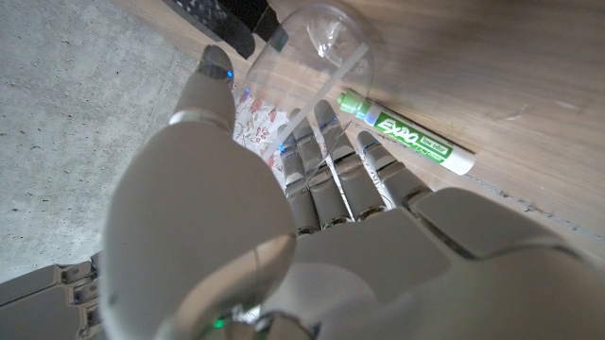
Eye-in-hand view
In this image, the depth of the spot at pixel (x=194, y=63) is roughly 74.1 centimetres.
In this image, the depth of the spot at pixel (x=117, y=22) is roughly 55.6 centimetres.
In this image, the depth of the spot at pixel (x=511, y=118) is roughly 10.8 centimetres.
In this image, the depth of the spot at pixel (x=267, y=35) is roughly 12.6 centimetres.
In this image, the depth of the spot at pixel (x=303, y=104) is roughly 11.1 centimetres.
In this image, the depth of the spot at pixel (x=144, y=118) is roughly 71.0 centimetres.
